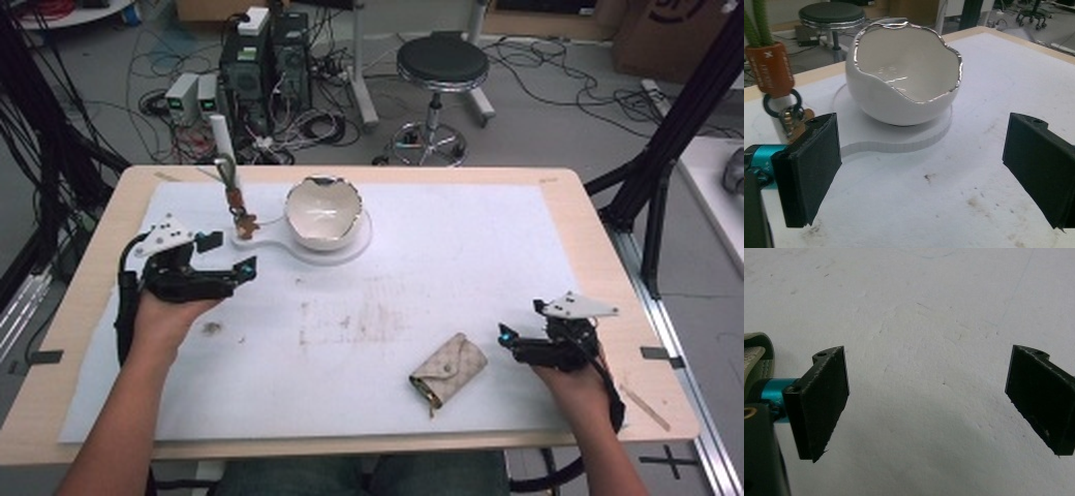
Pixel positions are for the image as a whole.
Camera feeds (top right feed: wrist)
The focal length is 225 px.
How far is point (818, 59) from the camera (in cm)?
186.2
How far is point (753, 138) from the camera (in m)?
0.265
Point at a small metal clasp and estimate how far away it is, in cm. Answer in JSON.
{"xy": [791, 118], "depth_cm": 17.4}
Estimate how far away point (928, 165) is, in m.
0.252
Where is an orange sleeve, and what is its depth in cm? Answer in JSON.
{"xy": [775, 71], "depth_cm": 15.0}
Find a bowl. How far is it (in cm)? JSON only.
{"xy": [906, 77], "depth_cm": 32.2}
